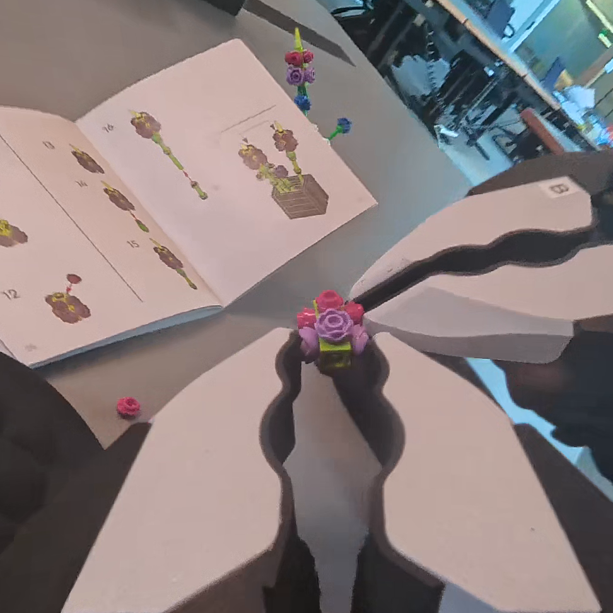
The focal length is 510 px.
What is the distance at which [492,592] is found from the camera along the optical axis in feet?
0.194

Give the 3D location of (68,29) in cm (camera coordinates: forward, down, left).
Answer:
(33.1, -15.7, 13.6)

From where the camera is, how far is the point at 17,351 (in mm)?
166

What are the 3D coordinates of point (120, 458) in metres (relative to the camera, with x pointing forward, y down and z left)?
(0.086, 0.026, 0.031)

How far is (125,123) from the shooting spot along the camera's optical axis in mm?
270

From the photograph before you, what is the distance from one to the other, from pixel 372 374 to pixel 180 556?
0.205ft

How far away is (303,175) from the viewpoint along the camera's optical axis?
0.274 metres

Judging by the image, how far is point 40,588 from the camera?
64 mm

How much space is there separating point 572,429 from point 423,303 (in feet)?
0.381

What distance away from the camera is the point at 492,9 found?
178.28 inches

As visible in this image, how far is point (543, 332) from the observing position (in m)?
0.130

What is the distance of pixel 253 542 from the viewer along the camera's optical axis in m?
0.068

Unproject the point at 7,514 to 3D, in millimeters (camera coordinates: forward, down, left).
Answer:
(119, 50, 70)

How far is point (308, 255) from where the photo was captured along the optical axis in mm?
335
